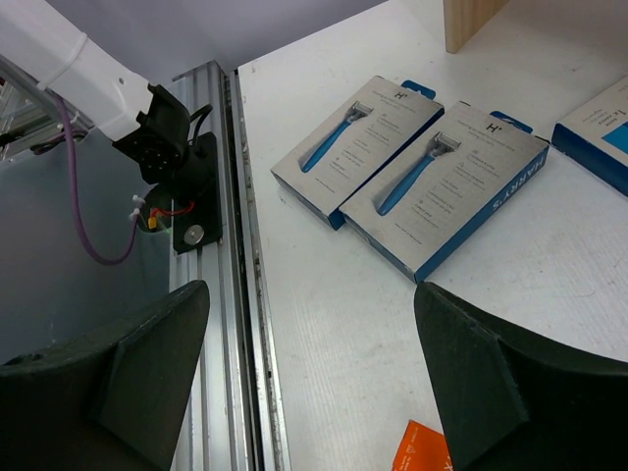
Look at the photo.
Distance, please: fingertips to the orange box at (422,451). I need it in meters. 0.203 m
